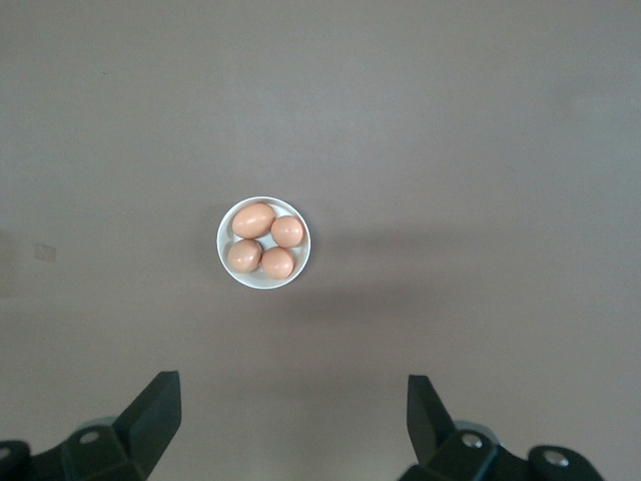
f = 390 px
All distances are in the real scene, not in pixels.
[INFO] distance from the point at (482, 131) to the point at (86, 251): 22 inches
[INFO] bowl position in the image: (264, 287)
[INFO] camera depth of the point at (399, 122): 20 inches
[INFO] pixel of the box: no box in this image
